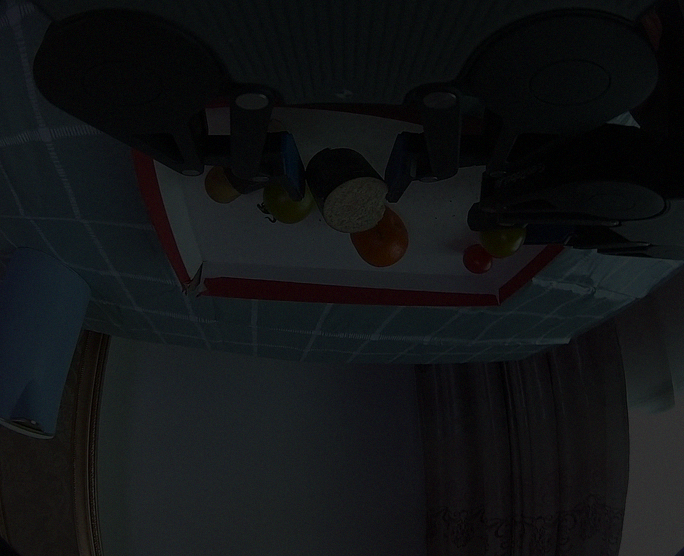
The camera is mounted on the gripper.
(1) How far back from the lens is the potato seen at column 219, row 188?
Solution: 18.0 cm
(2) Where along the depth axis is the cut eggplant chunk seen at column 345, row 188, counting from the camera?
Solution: 12.3 cm
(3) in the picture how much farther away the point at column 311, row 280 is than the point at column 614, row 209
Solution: 21.2 cm
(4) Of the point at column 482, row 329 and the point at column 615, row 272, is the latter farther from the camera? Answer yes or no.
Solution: no
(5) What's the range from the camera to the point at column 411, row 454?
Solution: 115.8 cm
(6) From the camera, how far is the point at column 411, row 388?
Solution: 131.4 cm
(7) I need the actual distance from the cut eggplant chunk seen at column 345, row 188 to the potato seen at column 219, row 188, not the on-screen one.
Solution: 9.7 cm
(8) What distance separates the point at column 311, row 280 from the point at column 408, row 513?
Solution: 125.0 cm
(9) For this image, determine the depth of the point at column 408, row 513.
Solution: 101.4 cm
